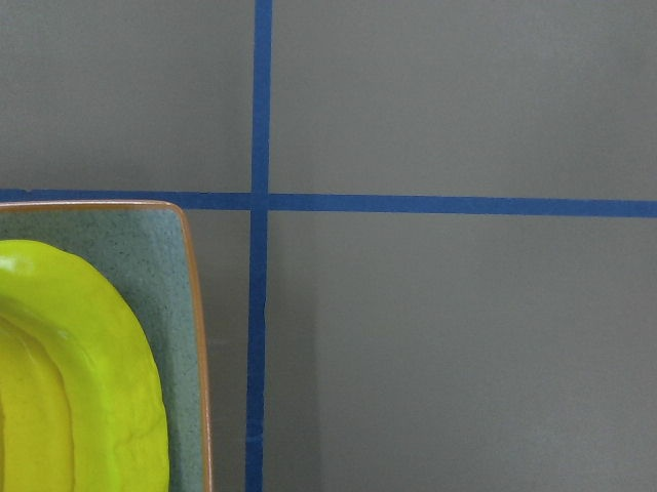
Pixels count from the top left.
For this image, determine the depth of the spot at pixel 422,369. Tell me briefly.

Somewhere near 28.2 cm.

What's the distance to the spot at pixel 471,178 from the camera position? Tell me briefly.

28.4 cm, roughly.

Is the gap between the camera and the spot at pixel 632,329 smaller than 17 cm?

No

The spot at pixel 471,178 from the spot at pixel 455,462, distance? Tell me briefly.

Around 16.9 cm.

If you measured straight from the spot at pixel 632,329 to the spot at pixel 148,295 with a ruler, what would you get? Tell me briefly.

Best guess: 27.7 cm.

please estimate depth for the spot at pixel 1,239
Tell me briefly.

Depth: 22.6 cm.

distance camera the spot at pixel 293,312
Answer in a sentence.

The spot at pixel 293,312 sits about 28.0 cm away.

Between the spot at pixel 1,239 and the spot at pixel 422,369, what's the distance? Tell me briefly.

Approximately 23.2 cm.

